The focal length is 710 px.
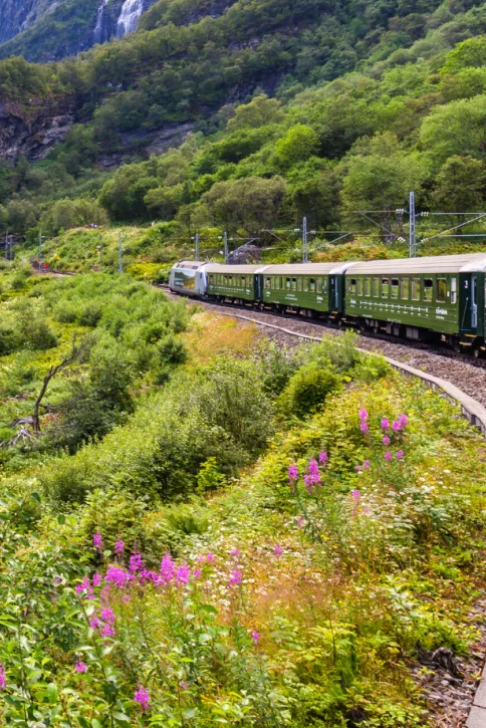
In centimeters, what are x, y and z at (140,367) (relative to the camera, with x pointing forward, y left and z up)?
(2472, 358, -10)

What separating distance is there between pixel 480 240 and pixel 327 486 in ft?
162

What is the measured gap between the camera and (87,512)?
1047 centimetres

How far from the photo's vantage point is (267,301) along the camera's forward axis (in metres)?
41.2

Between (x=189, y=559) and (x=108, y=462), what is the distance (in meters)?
5.97

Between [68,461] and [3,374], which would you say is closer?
[68,461]

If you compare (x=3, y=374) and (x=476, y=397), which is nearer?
(x=476, y=397)

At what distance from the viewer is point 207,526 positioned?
9087 mm

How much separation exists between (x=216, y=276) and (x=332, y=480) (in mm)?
42685

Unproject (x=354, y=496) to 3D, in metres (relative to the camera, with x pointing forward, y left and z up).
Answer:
(7.04, -1.12, -1.32)

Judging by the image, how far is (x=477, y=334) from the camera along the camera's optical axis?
1947 centimetres

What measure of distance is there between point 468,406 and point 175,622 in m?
8.39

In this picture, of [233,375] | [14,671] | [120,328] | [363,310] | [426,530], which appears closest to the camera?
[14,671]

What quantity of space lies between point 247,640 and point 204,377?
14252 millimetres

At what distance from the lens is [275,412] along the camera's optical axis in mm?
14637

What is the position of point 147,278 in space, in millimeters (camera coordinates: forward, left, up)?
(67353, 9124, 8152)

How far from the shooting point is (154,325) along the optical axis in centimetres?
3080

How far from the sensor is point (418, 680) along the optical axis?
453 centimetres

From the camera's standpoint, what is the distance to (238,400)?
1419 centimetres

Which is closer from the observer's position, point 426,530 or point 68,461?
point 426,530

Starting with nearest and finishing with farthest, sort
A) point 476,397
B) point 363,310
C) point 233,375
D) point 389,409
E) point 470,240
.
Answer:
point 389,409
point 476,397
point 233,375
point 363,310
point 470,240

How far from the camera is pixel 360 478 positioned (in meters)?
8.13

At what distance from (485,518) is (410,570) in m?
1.51
